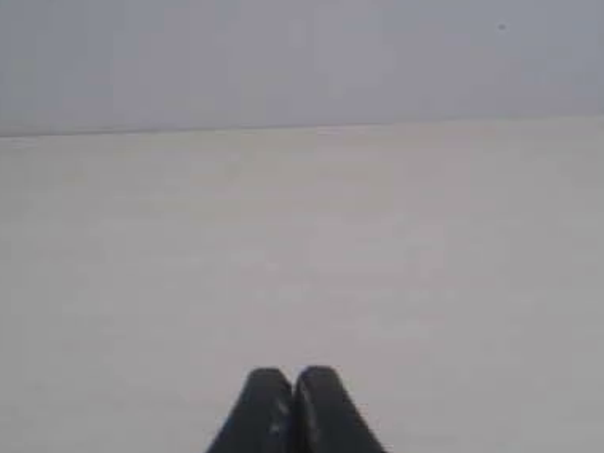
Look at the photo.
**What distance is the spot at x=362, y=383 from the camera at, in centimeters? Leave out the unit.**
40.6

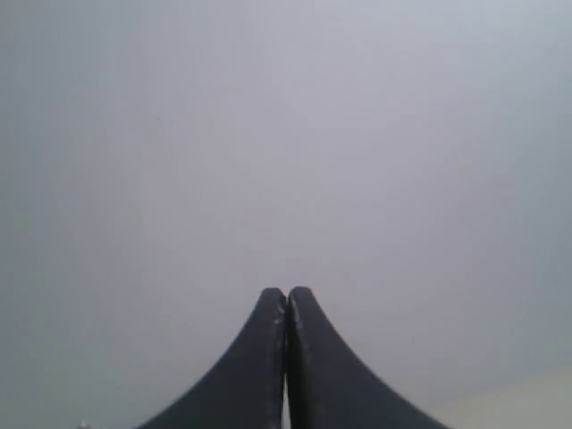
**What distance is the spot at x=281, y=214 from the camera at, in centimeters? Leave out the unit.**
65.4

